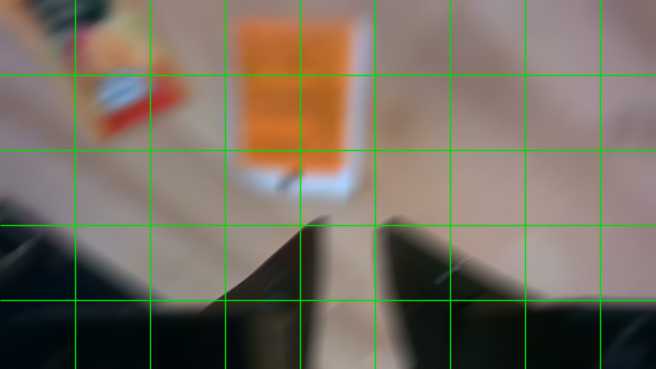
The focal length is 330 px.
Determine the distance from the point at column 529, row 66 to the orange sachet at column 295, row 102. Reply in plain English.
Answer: distance from the point at column 529, row 66 to the orange sachet at column 295, row 102 is roughly 10.2 centimeters
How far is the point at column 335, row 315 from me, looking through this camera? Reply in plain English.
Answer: Judging by eye, the point at column 335, row 315 is 22.6 centimeters from the camera.
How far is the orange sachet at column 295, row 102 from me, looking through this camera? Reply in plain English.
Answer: Along the camera's viewing axis, the orange sachet at column 295, row 102 is 15.9 centimeters out.
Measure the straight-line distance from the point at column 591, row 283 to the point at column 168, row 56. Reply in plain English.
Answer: The vector from the point at column 591, row 283 to the point at column 168, row 56 has a length of 25.2 centimeters.
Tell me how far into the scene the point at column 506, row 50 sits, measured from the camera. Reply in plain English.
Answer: The camera's distance to the point at column 506, row 50 comes out to 13.8 centimeters.
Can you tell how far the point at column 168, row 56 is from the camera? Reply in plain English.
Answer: The distance from the camera to the point at column 168, row 56 is 16.2 centimeters.
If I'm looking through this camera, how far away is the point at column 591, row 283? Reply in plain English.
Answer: From the lens, the point at column 591, row 283 is about 18.1 centimeters away.
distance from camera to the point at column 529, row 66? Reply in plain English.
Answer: The camera is separated from the point at column 529, row 66 by 13.9 centimeters.
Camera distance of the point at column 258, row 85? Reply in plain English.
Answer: The point at column 258, row 85 has a depth from the camera of 15.8 centimeters.
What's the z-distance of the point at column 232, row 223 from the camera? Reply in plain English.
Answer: From the viewpoint of this photo, the point at column 232, row 223 is 20.4 centimeters away.
